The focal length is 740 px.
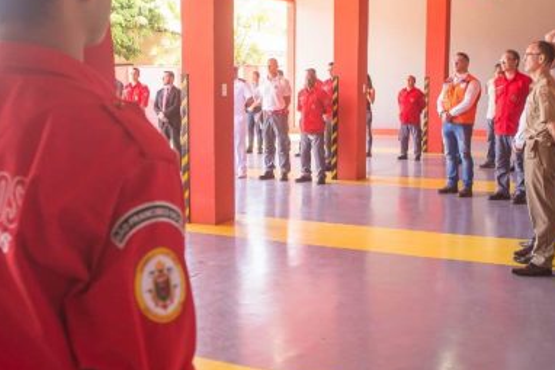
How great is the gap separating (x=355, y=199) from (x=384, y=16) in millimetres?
13392

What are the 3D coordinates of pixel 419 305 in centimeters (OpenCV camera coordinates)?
(100, 85, 514)

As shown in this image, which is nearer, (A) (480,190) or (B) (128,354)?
(B) (128,354)

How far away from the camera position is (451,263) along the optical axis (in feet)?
21.0

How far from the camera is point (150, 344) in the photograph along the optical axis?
0.96m

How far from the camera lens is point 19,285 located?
0.96 m

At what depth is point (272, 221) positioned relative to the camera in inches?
331

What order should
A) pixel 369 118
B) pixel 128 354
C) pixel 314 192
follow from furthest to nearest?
pixel 369 118 > pixel 314 192 > pixel 128 354

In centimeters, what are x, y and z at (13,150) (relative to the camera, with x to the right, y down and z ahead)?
(-35, -5, 98)

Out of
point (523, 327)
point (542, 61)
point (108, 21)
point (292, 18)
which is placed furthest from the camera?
point (292, 18)

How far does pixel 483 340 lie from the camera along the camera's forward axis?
4.41 meters

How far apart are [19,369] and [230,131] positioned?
7.64 m

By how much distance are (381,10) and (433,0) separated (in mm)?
6088

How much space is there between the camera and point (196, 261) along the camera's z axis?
21.3ft

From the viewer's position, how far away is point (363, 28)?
11977 mm

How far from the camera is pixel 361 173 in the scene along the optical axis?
39.7ft

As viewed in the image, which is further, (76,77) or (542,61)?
(542,61)

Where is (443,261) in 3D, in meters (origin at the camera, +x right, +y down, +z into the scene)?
(1.47, 0.68, 6.45)

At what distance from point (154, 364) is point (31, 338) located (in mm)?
176

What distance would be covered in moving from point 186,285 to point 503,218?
7.99 meters

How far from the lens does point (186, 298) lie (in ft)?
3.34

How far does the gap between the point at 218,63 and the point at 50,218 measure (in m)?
7.45

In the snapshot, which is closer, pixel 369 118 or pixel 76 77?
pixel 76 77
